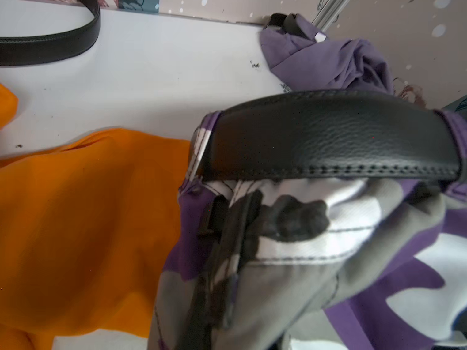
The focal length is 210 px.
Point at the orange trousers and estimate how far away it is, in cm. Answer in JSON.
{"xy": [50, 231], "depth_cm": 18.1}
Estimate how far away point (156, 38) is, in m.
0.411
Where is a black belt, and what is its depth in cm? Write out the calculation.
Pixel: (344, 133)
Edges: (331, 90), (331, 176)
Span in pixels = 176 − 90 = 86 px
Physical span ≈ 2.9 cm
Distance = focal length × physical span ÷ span in pixels = 210 × 2.9 ÷ 86 = 7.1 cm
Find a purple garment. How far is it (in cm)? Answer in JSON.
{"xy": [332, 64], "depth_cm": 45.7}
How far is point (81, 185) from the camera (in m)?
0.220
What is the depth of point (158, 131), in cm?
31.9
